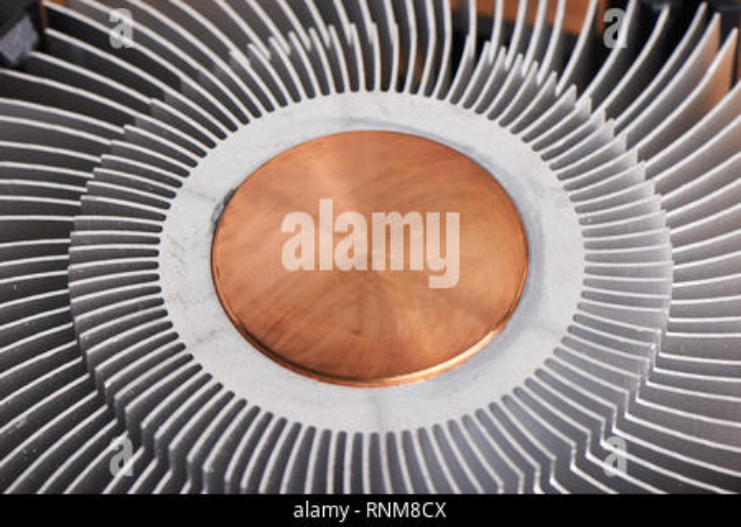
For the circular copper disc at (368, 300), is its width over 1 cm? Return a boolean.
True
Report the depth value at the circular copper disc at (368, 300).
Approximately 13.2 cm
